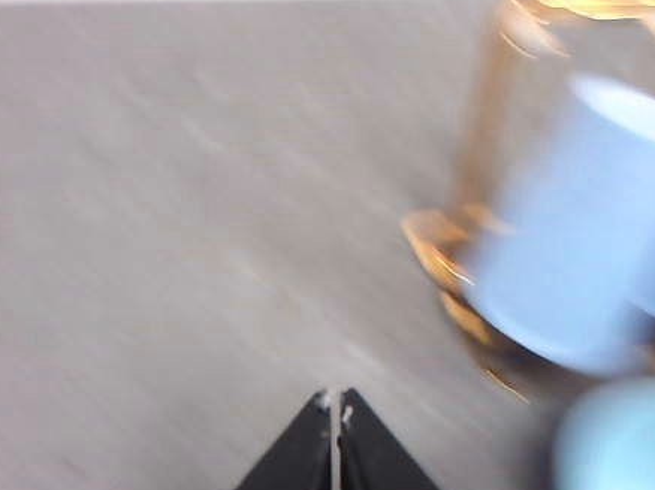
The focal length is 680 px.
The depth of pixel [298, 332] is 37.8 cm.
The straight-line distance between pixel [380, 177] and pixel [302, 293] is 13.7 cm.
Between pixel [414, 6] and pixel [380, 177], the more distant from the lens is pixel [414, 6].
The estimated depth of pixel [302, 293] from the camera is 40.1 cm.
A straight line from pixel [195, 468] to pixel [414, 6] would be 58.1 cm long.
